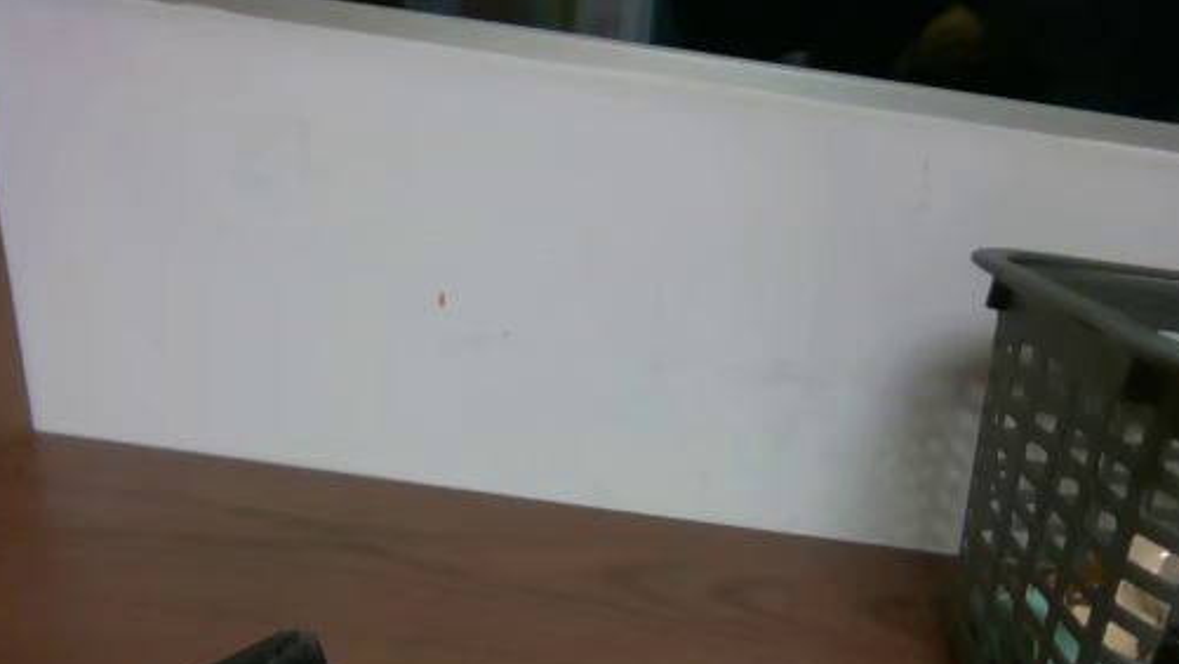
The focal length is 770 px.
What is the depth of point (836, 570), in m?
0.633
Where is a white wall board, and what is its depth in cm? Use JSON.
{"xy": [695, 356], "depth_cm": 63.2}
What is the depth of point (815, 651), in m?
0.528
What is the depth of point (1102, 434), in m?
0.337
